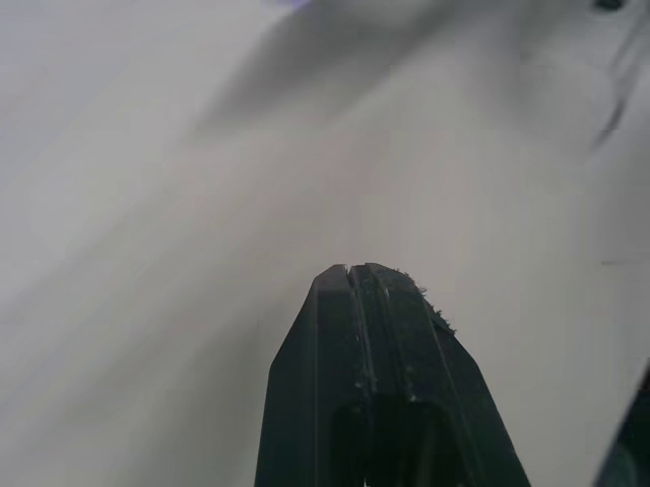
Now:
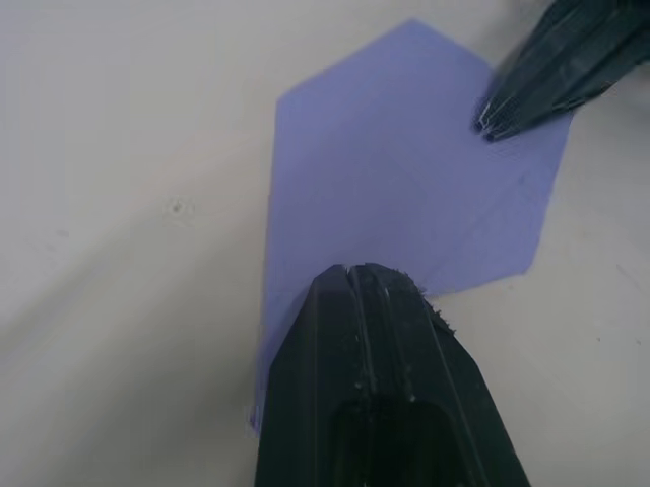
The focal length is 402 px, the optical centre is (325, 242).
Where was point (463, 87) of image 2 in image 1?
[452, 111]
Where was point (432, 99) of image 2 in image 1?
[435, 117]
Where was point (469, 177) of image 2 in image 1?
[452, 163]
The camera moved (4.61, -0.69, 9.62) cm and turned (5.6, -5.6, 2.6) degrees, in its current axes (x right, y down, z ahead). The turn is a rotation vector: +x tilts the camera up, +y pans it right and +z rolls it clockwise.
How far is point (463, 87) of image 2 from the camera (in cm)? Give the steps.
Match in image 1: (452, 111)
Lens distortion: small
Without the rotation = (452, 111) rotated by (-5.6, 5.6, -2.6) degrees = (487, 143)
Disparity in y = 143 - 87 = 56 px
Pixels from centre = 143 - 242 = -99 px
Depth = (focal length * move down - pixels from centre * move ahead) / disparity = (402 * (-0.69) - (-99) * 9.62) / 56 = (-277.38 - (-952.38)) / 56 = 675 / 56 = 12.1 cm
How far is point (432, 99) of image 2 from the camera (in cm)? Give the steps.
Match in image 1: (435, 117)
Lens distortion: small
Without the rotation = (435, 117) rotated by (-5.6, 5.6, -2.6) degrees = (470, 150)
Disparity in y = 150 - 99 = 51 px
Pixels from centre = 150 - 242 = -92 px
Depth = (focal length * move down - pixels from centre * move ahead) / disparity = (402 * (-0.69) - (-92) * 9.62) / 51 = (-277.38 - (-885.04)) / 51 = 607.66 / 51 = 11.9 cm
